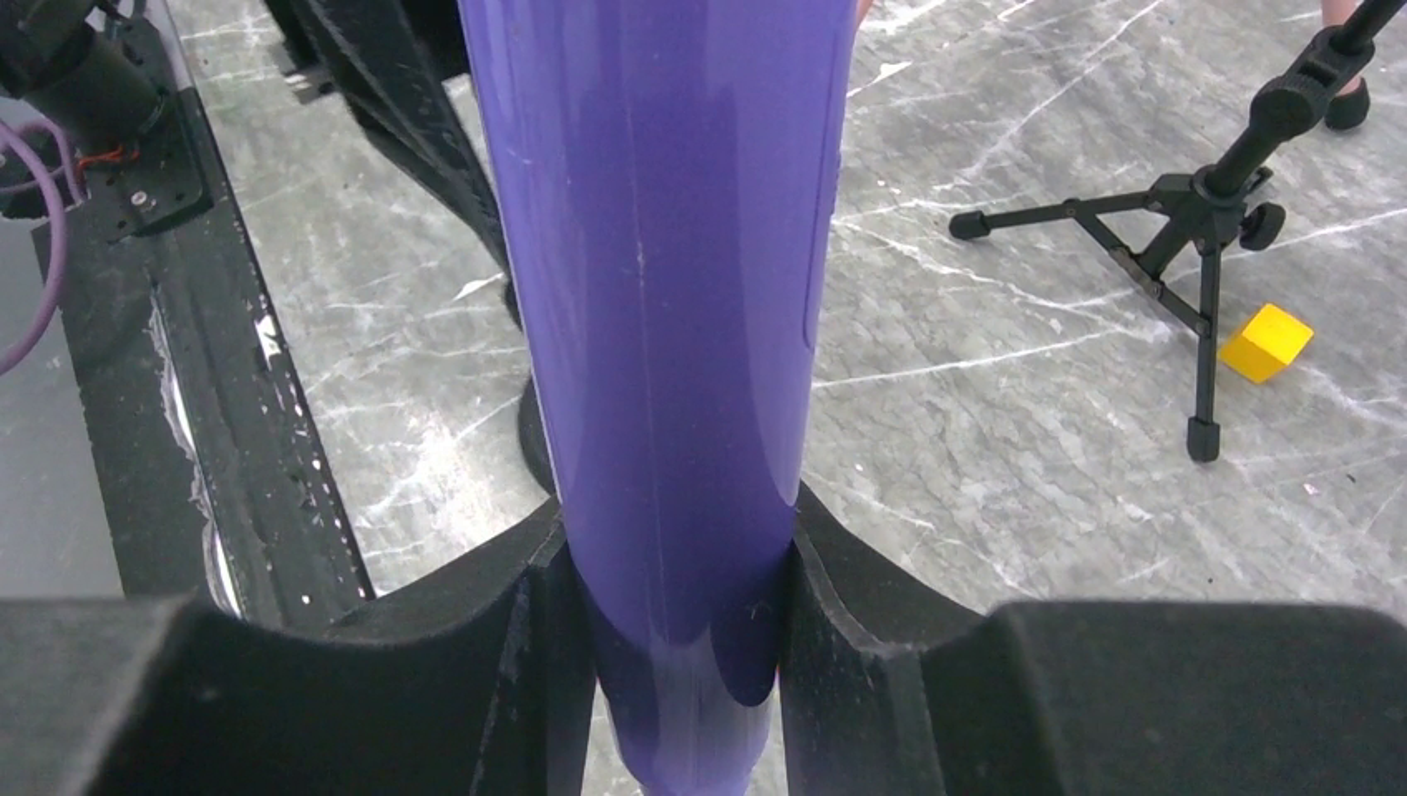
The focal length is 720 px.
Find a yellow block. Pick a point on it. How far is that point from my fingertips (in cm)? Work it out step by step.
Where the fingertips would meet: at (688, 485), depth ≈ 14.9 cm
Yellow block: at (1268, 344), depth ≈ 35.3 cm
Ahead = object depth − fingertip depth = 35.3 − 14.9 = 20.4 cm
Right of the fingertips ≈ 27.9 cm
Down from the fingertips ≈ -4.4 cm
Distance = √(ahead² + right² + down²) = √(20.4² + 27.9² + (-4.4)²) = 34.8 cm
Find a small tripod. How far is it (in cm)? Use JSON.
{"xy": [1198, 199], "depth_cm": 31.9}
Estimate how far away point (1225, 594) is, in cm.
33.6
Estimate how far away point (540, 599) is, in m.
0.09
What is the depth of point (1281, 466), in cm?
35.5
